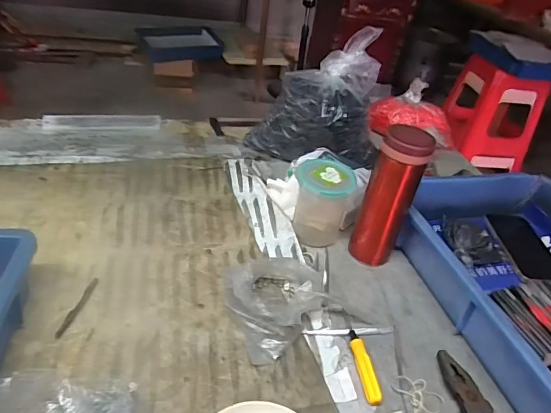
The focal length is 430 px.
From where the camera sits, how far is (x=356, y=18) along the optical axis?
251.2cm

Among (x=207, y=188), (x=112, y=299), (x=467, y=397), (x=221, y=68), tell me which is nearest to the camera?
(x=467, y=397)

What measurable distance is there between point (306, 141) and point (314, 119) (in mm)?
49

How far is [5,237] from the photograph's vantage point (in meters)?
0.439

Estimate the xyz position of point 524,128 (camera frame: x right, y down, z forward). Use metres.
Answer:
(1.252, -0.392, 2.173)

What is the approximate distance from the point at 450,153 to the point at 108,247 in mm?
646

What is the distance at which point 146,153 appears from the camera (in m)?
0.719

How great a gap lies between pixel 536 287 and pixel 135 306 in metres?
0.500

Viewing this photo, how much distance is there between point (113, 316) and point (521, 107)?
7.503ft

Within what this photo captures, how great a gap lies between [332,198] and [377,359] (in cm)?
19.5

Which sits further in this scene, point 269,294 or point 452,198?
point 452,198

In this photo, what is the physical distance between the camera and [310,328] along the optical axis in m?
0.494

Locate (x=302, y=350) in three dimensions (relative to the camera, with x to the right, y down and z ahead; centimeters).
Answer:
(2.9, 15.6, 47.0)

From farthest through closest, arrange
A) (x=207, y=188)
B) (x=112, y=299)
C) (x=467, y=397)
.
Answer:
(x=207, y=188) → (x=112, y=299) → (x=467, y=397)

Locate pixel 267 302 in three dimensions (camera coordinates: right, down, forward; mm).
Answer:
(-10, 115, 520)

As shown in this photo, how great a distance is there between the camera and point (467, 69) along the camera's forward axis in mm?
2222

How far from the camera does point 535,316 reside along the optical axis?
522mm

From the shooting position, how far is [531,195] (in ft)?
2.348

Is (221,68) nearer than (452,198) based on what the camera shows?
No

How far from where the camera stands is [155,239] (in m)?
0.571

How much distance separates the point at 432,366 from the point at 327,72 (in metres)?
0.506

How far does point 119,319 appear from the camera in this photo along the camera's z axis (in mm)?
468

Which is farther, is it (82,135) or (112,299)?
(82,135)
